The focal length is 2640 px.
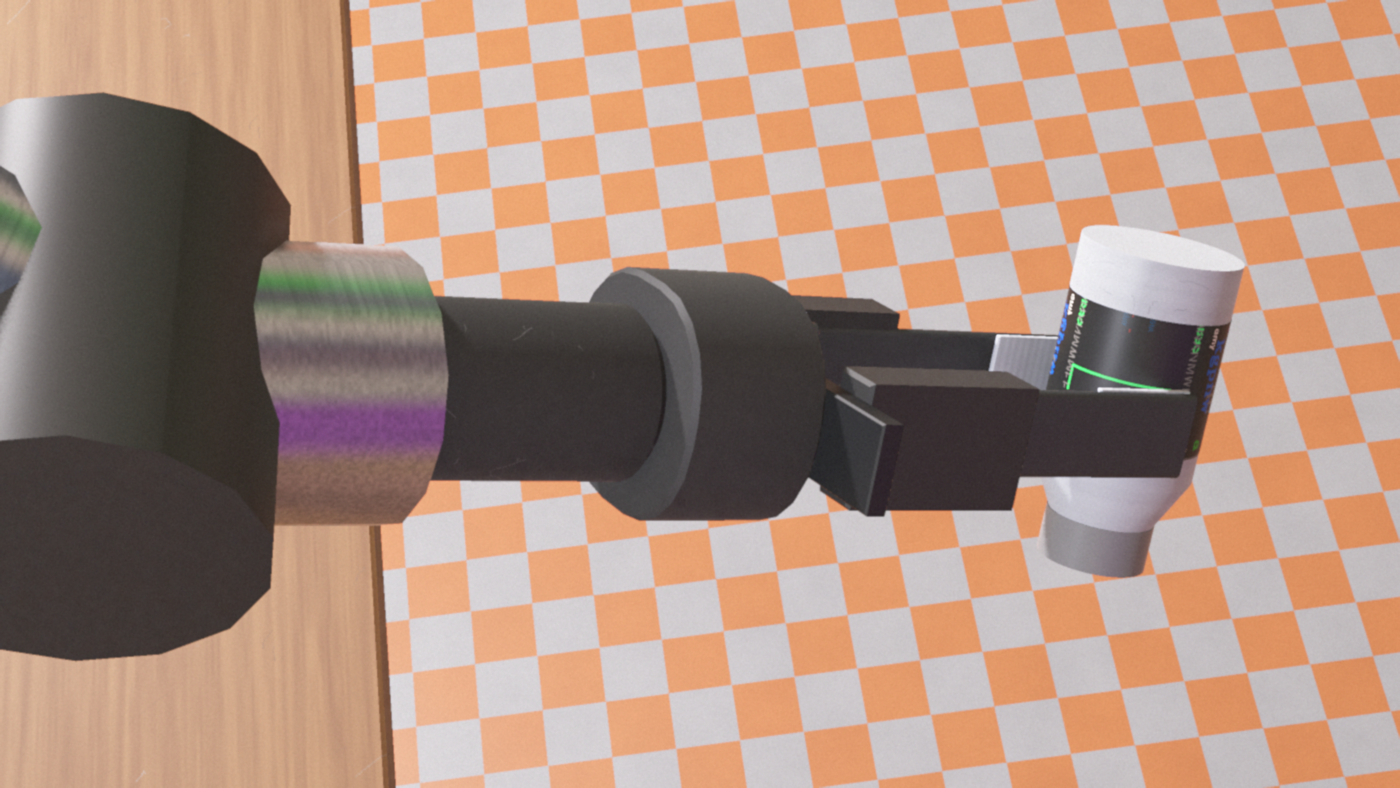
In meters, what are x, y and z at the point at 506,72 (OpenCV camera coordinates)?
(-0.180, -0.300, 2.462)

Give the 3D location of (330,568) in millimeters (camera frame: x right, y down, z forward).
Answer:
(-159, 75, 1137)

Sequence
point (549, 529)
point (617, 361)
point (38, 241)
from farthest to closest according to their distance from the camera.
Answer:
point (549, 529) → point (617, 361) → point (38, 241)

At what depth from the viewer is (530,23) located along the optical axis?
2499 mm

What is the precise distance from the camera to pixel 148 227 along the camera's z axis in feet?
1.795

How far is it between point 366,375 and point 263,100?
764mm

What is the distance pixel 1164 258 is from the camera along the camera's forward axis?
69.1 cm

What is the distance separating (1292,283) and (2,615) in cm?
183.2

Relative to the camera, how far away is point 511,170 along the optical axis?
7.837 feet

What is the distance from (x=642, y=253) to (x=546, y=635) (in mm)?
396

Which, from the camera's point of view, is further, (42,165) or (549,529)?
(549,529)

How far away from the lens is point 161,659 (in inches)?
43.87

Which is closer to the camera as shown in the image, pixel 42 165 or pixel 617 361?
pixel 42 165

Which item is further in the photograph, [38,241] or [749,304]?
[749,304]

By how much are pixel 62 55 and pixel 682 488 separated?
803 millimetres

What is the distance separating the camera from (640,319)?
62.5 cm

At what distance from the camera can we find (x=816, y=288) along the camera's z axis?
7.509 feet

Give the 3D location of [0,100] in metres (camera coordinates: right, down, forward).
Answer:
(-0.348, -0.146, 1.314)

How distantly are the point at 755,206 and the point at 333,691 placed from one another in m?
1.297

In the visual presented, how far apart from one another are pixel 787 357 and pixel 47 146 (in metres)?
0.178

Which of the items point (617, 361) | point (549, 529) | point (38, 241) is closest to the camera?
point (38, 241)

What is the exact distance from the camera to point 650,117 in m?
2.419

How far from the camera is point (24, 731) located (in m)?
1.097
